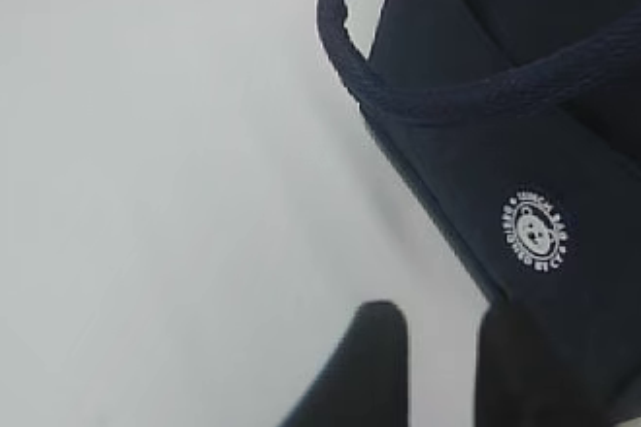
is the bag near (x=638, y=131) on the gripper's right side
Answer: Yep
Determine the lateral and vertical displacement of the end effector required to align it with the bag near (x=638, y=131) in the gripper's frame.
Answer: 6.5 centimeters right and 4.1 centimeters down
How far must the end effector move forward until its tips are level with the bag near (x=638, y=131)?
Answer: Approximately 18.3 centimeters
